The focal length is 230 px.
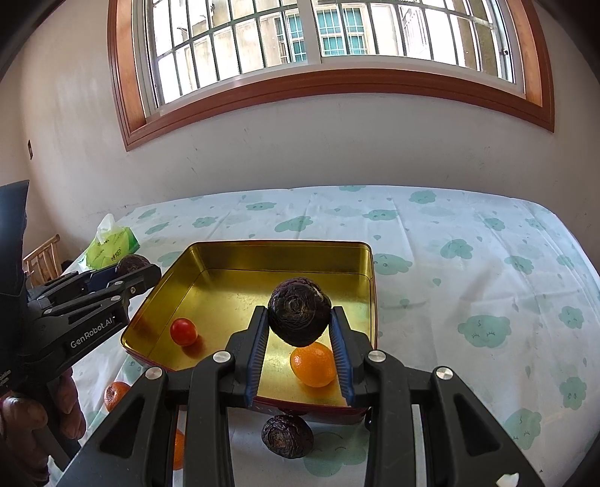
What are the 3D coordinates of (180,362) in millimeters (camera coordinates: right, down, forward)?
(-127, 115, 204)

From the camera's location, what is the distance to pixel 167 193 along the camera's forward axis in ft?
2.55

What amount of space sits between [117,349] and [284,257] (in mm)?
262

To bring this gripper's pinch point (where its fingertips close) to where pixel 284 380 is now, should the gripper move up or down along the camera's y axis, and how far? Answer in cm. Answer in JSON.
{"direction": "down", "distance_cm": 7.5}

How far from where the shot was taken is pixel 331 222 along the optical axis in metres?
0.39

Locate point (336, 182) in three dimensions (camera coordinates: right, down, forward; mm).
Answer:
(107, -204, 620)

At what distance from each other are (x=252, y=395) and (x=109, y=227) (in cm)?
47.8

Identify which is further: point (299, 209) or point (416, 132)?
point (416, 132)

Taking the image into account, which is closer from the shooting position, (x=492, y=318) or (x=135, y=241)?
(x=492, y=318)

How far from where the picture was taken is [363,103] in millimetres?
473

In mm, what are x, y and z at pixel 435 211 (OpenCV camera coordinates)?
(260, -82, 379)

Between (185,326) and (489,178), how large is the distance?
785 mm

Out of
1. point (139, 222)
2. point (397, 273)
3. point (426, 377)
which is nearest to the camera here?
point (426, 377)

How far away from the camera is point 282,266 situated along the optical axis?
0.29m

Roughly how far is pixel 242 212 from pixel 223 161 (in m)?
0.30

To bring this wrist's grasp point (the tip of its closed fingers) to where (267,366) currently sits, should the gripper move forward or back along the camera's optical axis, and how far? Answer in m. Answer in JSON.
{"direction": "forward", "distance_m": 0.068}

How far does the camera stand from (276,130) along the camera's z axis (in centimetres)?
57.0

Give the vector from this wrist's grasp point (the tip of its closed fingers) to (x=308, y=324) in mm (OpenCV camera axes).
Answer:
(4, -2, -17)

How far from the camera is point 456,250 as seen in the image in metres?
0.28

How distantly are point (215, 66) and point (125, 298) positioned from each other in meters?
0.95

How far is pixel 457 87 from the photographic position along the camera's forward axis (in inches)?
14.17

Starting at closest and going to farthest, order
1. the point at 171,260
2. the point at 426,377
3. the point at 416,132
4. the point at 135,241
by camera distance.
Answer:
the point at 426,377 < the point at 171,260 < the point at 135,241 < the point at 416,132

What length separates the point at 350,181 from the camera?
0.61m

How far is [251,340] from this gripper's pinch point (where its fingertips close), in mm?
50

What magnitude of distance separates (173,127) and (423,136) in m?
0.76

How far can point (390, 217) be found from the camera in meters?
0.38

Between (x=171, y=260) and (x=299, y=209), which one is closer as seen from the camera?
(x=171, y=260)
